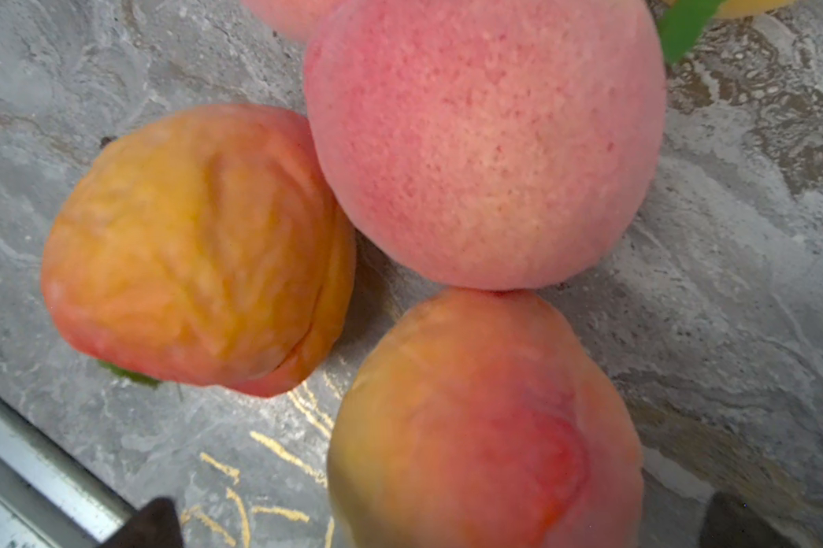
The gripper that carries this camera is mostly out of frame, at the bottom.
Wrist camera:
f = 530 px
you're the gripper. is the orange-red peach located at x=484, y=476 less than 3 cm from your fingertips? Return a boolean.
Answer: true
